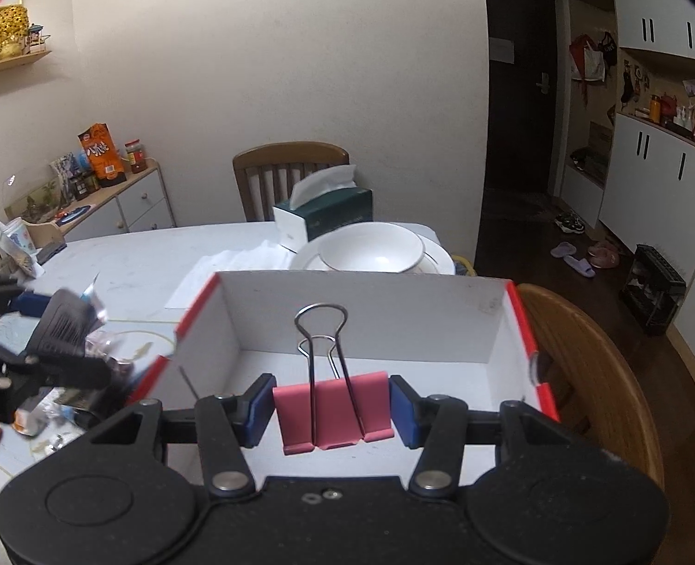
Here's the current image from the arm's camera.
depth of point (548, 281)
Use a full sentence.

In this image, the depth of point (548, 281) is roughly 167.8 centimetres.

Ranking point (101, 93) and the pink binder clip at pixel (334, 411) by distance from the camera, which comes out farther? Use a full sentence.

In this photo, of point (101, 93) and the pink binder clip at pixel (334, 411), the more distant one is point (101, 93).

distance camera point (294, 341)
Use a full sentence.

As far as I can tell, point (294, 341) is 35.4 centimetres from the camera.

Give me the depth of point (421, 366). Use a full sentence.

Seen from the camera, point (421, 366) lies at a depth of 34.2 centimetres.

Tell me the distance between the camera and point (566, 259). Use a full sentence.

From the viewpoint of this photo, point (566, 259) is 181.5 centimetres away.

